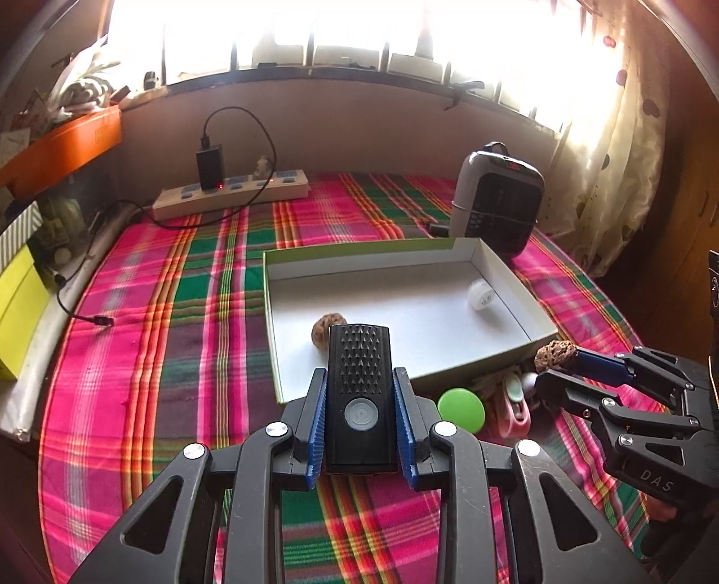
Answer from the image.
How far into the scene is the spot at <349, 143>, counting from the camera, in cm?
47.2 cm

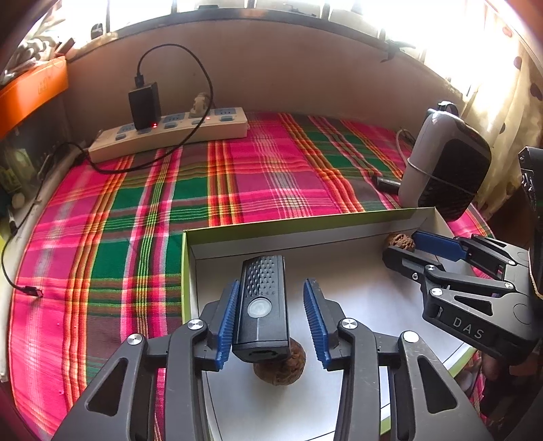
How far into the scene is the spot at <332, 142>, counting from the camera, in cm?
30.9 cm

